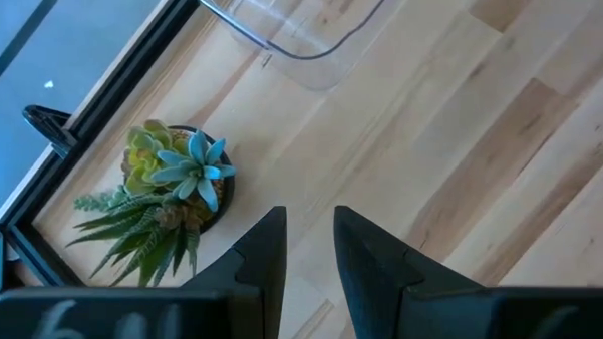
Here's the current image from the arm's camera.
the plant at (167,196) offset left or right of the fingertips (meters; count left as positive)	0.097
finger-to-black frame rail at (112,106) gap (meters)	0.341
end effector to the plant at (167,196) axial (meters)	0.121
